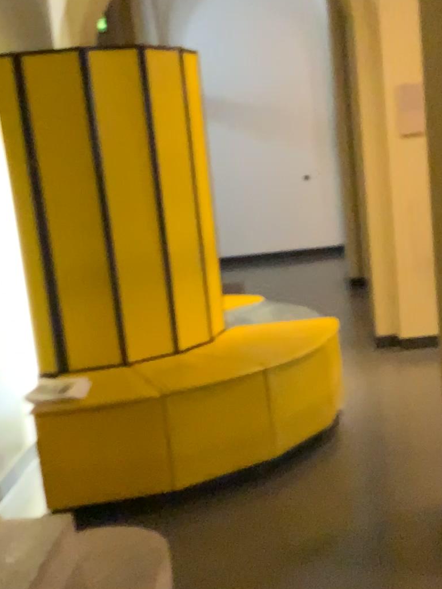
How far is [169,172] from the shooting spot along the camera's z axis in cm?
442

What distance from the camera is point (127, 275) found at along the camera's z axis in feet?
14.1

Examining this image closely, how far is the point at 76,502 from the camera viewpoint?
12.1 ft

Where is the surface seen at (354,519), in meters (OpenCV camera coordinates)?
(0.51, 0.86, 3.50)

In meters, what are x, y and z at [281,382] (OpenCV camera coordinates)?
(0.27, 0.39, 4.11)

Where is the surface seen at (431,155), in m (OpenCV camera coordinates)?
(0.68, -0.45, 3.01)

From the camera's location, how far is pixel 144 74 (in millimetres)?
4323

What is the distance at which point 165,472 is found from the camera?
149 inches

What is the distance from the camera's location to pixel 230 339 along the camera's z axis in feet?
14.4

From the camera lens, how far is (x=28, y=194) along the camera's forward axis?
4.10m

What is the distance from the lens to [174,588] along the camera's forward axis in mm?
3102

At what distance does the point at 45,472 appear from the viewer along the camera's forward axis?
3.65 metres
